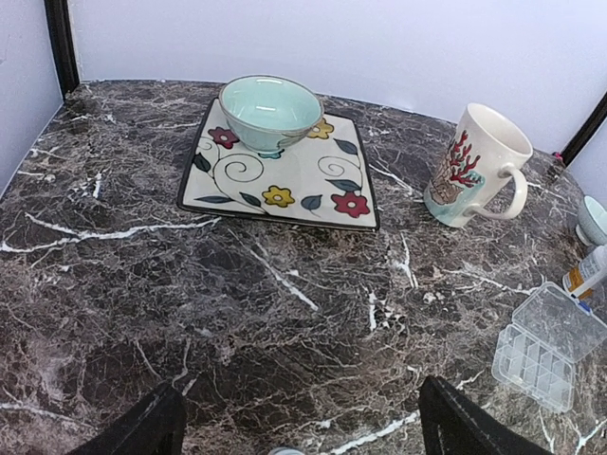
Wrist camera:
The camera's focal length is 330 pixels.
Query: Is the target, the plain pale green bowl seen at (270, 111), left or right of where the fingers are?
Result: left
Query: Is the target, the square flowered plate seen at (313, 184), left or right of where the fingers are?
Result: right
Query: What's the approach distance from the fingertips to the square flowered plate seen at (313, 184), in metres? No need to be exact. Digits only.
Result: 0.29
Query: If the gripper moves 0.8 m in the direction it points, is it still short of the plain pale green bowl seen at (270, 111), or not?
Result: no
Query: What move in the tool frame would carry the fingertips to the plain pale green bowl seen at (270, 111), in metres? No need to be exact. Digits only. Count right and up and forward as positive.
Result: -0.04, 0.06, 0.35
